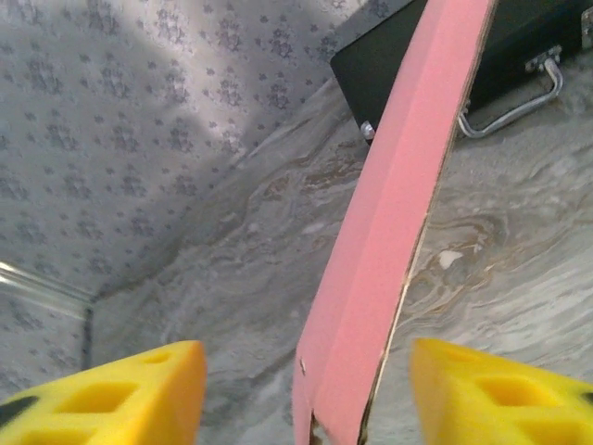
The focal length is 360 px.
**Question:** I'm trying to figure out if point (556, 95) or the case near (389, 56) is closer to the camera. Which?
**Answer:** point (556, 95)

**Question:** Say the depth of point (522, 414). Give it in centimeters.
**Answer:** 5.7 cm.

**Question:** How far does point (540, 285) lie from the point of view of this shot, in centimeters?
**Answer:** The depth is 29.4 cm.

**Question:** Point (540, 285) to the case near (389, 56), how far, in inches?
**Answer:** I get 12.7 in.

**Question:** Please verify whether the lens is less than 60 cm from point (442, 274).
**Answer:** Yes

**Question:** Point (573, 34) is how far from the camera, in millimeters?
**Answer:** Roughly 359 mm.

